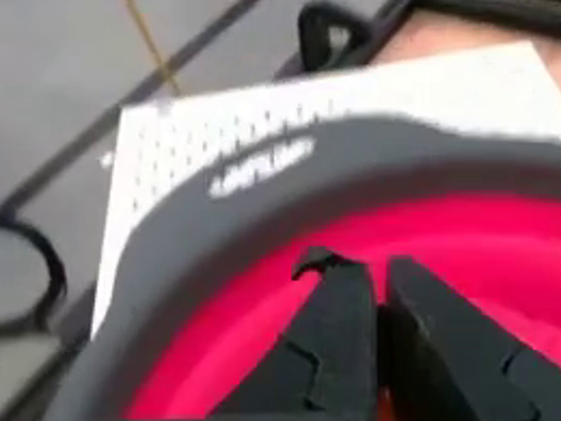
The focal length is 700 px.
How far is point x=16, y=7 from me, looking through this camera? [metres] 2.525m, roughly.
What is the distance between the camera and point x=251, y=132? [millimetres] Close to 338mm.
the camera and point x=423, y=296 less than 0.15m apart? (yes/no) yes
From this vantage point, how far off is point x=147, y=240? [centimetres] Looks like 19.1cm.
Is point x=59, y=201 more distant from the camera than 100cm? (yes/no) yes
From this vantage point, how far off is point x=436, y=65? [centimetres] Maybe 35.3cm.
